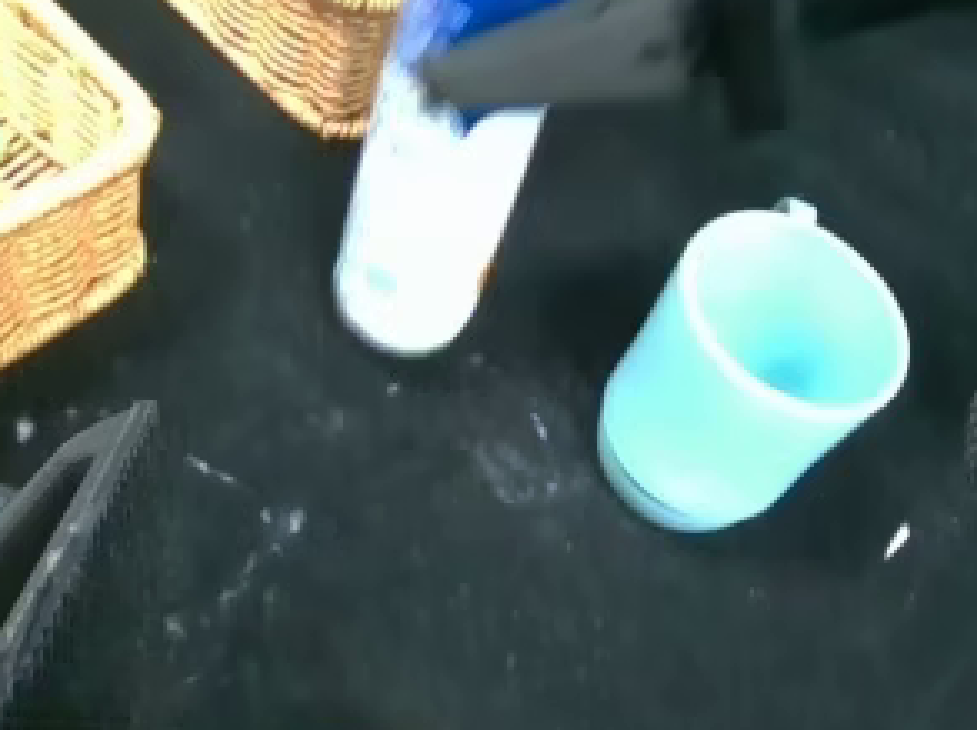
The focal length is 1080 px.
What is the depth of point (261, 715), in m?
0.318
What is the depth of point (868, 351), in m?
0.346
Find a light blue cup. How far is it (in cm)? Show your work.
Position in the image: (698, 378)
Edge pixels: (609, 478), (862, 256)
Span in the image = √((862 − 609)² + (478 − 256)²) = 337 px
Real span ≈ 11.3 cm
Distance = focal length × real span / span in the image = 1080 × 11.3 / 337 = 36.2 cm
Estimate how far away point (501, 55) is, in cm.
26.9
